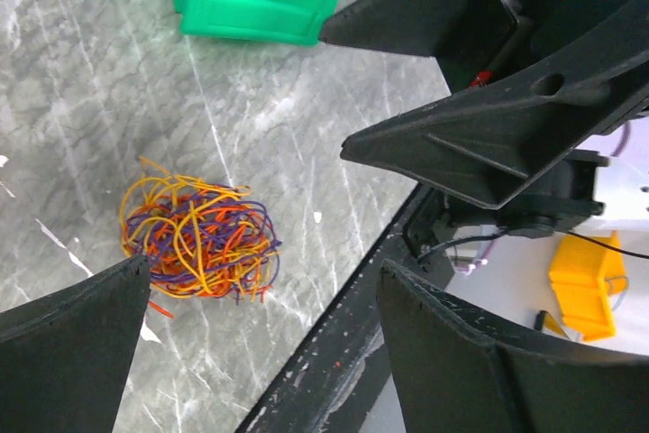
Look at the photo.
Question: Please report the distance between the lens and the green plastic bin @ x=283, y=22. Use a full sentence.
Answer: From where the picture was taken, the green plastic bin is about 29.2 centimetres away.

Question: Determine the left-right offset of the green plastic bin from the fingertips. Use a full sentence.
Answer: The lateral shift required before the jaws line up with the green plastic bin is 0.8 centimetres to the right.

